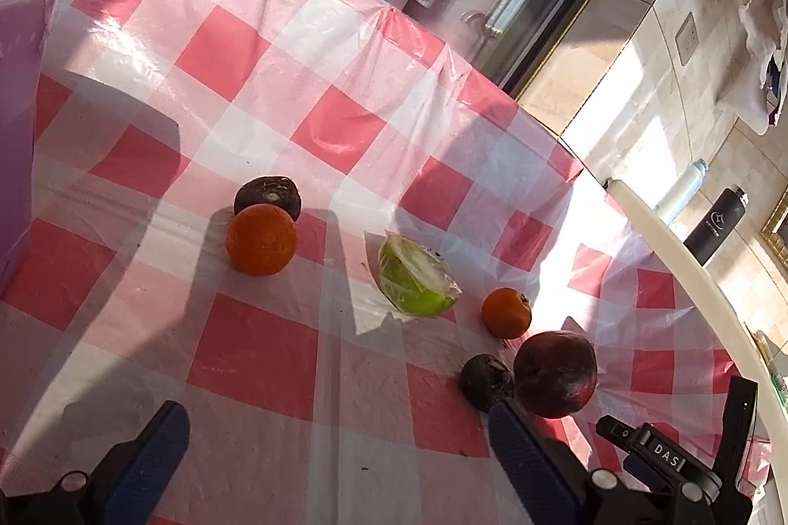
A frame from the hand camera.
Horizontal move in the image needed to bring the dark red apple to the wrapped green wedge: left.
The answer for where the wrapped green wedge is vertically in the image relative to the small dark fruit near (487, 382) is up.
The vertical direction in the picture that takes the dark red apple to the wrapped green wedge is up.
